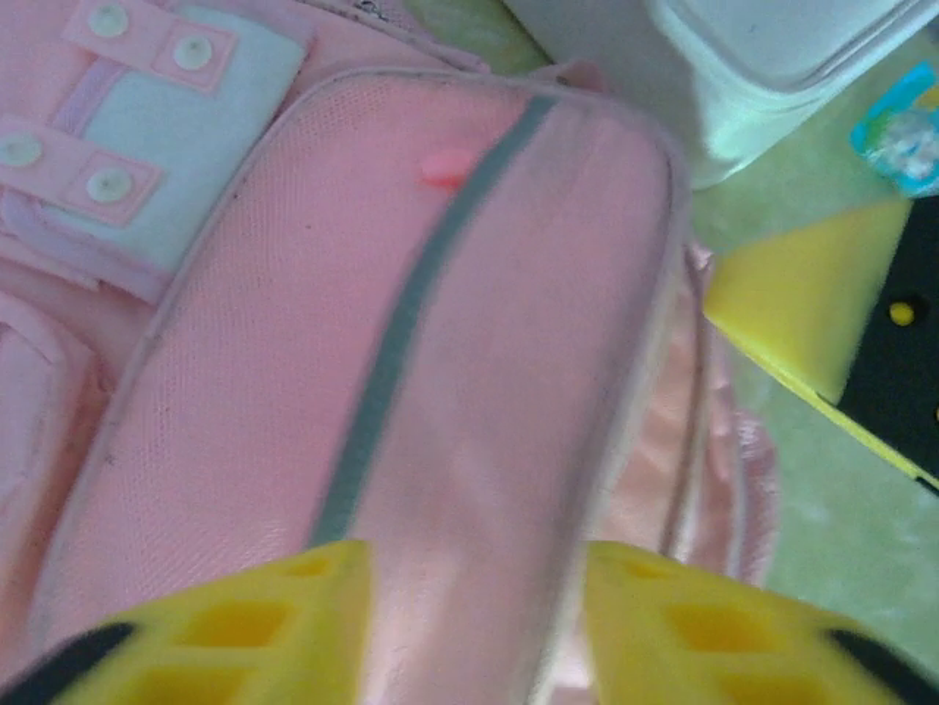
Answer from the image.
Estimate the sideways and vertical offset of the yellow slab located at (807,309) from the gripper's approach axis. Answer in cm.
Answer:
5.7cm to the right, 3.0cm up
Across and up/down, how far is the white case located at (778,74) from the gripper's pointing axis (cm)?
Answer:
14.5cm to the right, 5.5cm up
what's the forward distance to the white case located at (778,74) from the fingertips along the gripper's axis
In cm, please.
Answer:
24.4cm
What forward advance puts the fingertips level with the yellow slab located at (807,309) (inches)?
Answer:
0.9in
